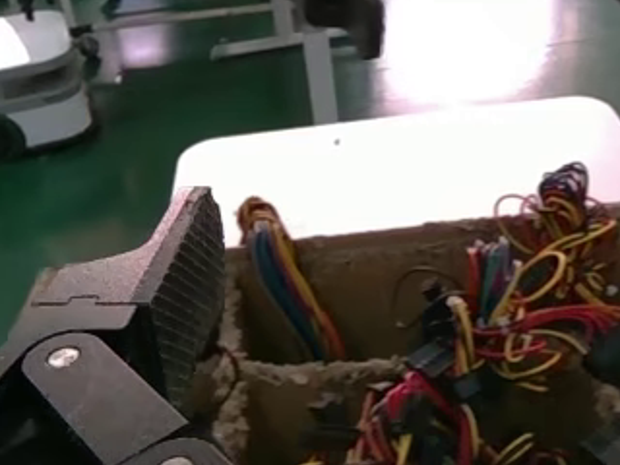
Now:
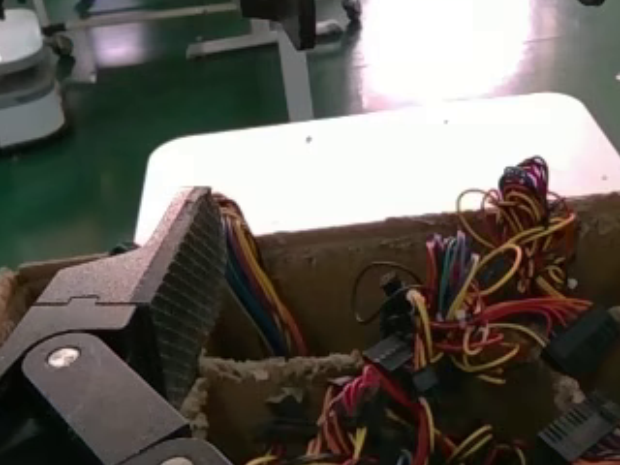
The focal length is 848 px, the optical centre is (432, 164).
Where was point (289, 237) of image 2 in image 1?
[327, 241]
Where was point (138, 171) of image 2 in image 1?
[166, 172]
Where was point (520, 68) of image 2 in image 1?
[543, 71]
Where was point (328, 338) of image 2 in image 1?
[366, 342]
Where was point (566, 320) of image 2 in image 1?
[606, 328]
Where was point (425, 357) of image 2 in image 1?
[466, 363]
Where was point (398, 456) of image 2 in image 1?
[441, 463]
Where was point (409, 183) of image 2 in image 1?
[438, 186]
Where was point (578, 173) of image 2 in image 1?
[608, 178]
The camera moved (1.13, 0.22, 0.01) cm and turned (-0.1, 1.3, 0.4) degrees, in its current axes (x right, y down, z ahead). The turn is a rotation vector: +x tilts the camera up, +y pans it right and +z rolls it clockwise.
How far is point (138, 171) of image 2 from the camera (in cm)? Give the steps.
Match in image 1: (166, 172)
Lens distortion: small
Corrected for the turn = (166, 172) rotated by (0.1, -1.3, -0.4) degrees = (145, 173)
Disparity in x = 145 - 138 = 7 px, too small to triangulate
Estimated depth: about 227.9 cm
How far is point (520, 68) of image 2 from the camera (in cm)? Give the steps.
Match in image 1: (543, 71)
Lens distortion: small
Corrected for the turn = (543, 71) rotated by (0.1, -1.3, -0.4) degrees = (523, 69)
Disparity in x = 523 - 520 = 3 px, too small to triangulate
Estimated depth: about 270.1 cm
